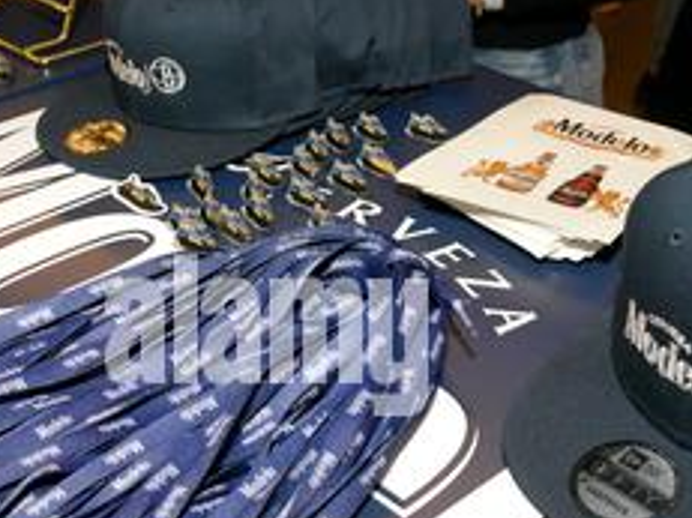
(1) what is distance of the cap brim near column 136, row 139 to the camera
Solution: The depth is 107.4 centimeters.
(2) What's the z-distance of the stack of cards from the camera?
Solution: Maybe 98.6 centimeters.
